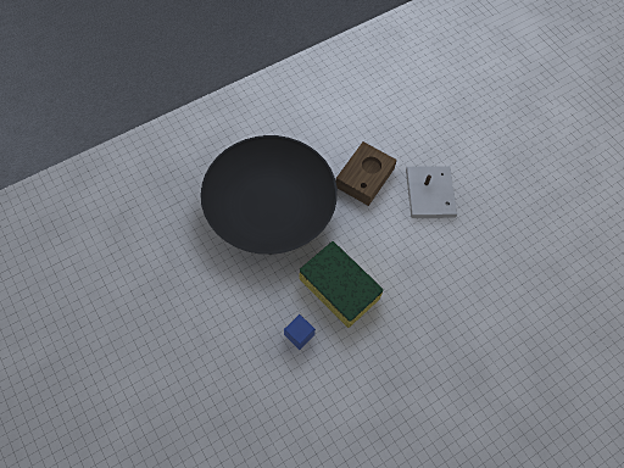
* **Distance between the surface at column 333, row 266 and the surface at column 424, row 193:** 17.4 cm
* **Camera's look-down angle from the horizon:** 64°
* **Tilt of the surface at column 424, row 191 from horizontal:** 0°
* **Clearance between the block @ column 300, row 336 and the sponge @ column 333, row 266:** 3.5 cm
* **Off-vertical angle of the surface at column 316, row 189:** 54°
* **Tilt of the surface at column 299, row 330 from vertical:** 89°
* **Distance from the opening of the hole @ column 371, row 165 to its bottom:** 0.9 cm
